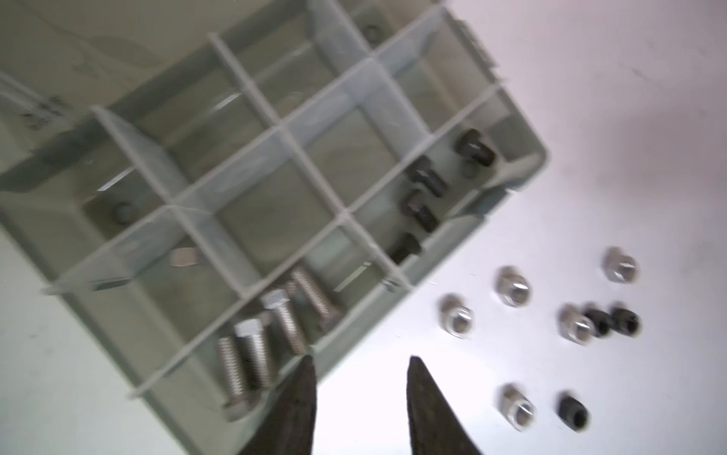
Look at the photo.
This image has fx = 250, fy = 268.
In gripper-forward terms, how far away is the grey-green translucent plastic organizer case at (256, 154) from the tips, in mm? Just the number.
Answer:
96
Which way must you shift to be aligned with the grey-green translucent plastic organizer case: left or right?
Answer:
left
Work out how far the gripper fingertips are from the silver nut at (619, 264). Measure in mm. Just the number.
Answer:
277
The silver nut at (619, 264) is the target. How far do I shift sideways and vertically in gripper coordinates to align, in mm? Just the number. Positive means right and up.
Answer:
239, -48
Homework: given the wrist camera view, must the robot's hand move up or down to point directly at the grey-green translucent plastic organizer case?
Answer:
up
